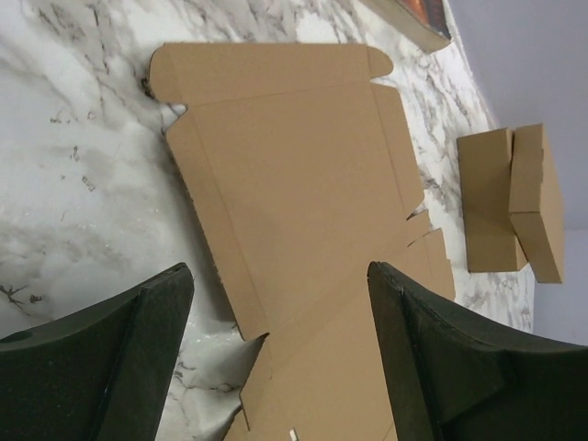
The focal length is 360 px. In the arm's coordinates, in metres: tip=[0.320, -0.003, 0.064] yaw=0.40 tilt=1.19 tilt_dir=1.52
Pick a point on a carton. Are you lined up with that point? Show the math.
Carton: pixel (492, 245)
Where the gripper would land if lowered vertically: (221, 269)
Gap right in the picture: about 0.409 m
Gap up in the picture: about 0.028 m
Picture right, in the arm's axes = (cos(yaw), sin(yaw)) = (cos(0.40), sin(0.40)) = (0.921, 0.389)
Picture up, in the arm's axes = (-sin(yaw), cos(yaw)) = (-0.389, 0.921)
Move = gap right * picture right + gap up * picture up = 0.409 * (0.921, 0.389) + 0.028 * (-0.389, 0.921) = (0.366, 0.185) m
Target = tip + move = (0.320, -0.003) + (0.366, 0.185) = (0.686, 0.182) m
Length of the move = sqrt(0.366^2 + 0.185^2) = 0.410 m
Lined up (within 0.02 m)? 0.410 >= 0.02, so no
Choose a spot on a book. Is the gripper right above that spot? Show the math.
Book: pixel (419, 18)
Where the gripper would land if lowered vertically: (221, 269)
Gap right in the picture: about 0.219 m
Gap up in the picture: about 0.246 m
Picture right, in the arm's axes = (cos(yaw), sin(yaw)) = (cos(0.40), sin(0.40)) = (0.921, 0.389)
Picture up, in the arm's axes = (-sin(yaw), cos(yaw)) = (-0.389, 0.921)
Move = gap right * picture right + gap up * picture up = 0.219 * (0.921, 0.389) + 0.246 * (-0.389, 0.921) = (0.106, 0.312) m
Target = tip + move = (0.320, -0.003) + (0.106, 0.312) = (0.426, 0.309) m
Length of the move = sqrt(0.106^2 + 0.312^2) = 0.330 m
Lined up (within 0.02 m)? 0.330 >= 0.02, so no
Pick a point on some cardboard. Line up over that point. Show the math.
Cardboard: pixel (536, 209)
Where the gripper would land if lowered vertically: (221, 269)
Gap right in the picture: about 0.360 m
Gap up in the picture: about 0.064 m
Picture right, in the arm's axes = (cos(yaw), sin(yaw)) = (cos(0.40), sin(0.40)) = (0.921, 0.389)
Picture up, in the arm's axes = (-sin(yaw), cos(yaw)) = (-0.389, 0.921)
Move = gap right * picture right + gap up * picture up = 0.360 * (0.921, 0.389) + 0.064 * (-0.389, 0.921) = (0.307, 0.199) m
Target = tip + move = (0.320, -0.003) + (0.307, 0.199) = (0.627, 0.196) m
Length of the move = sqrt(0.307^2 + 0.199^2) = 0.366 m
Lined up before moving (within 0.02 m)? 0.366 >= 0.02, so no
